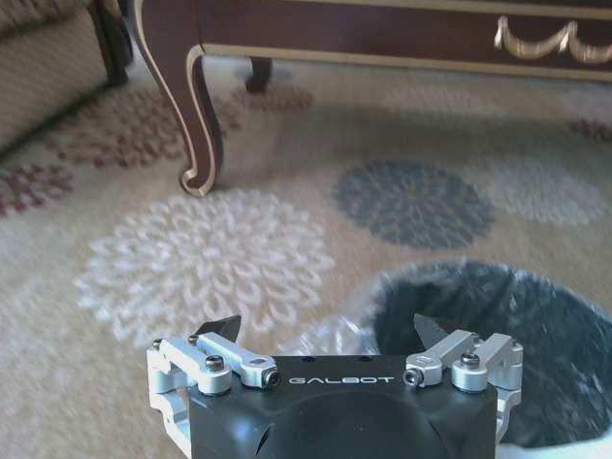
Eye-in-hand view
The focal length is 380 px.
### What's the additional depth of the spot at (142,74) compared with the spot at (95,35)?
11.8 inches

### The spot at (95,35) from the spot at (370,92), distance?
37.3 inches

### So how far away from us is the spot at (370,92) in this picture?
58.0 inches

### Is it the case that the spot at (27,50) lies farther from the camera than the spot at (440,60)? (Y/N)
Y

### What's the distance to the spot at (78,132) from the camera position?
42.7 inches

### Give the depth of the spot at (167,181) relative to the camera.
35.7 inches

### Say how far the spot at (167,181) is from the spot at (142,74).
33.0 inches

